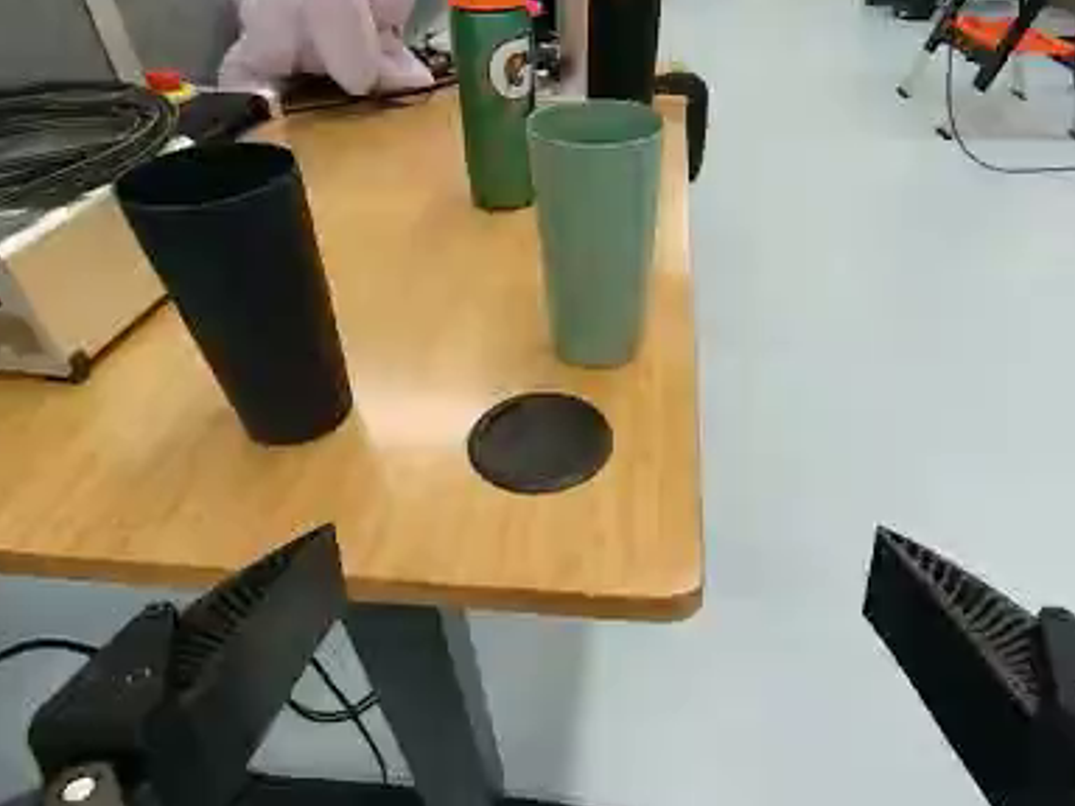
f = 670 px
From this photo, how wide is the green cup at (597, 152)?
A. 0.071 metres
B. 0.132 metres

A

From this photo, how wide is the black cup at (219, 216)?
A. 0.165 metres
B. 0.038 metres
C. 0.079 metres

C

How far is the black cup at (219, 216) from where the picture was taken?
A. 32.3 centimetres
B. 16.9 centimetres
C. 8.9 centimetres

A

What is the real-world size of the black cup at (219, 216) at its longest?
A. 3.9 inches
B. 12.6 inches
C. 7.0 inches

C

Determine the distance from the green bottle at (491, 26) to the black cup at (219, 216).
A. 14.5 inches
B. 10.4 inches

A

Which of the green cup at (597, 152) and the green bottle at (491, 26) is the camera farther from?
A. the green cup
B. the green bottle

B

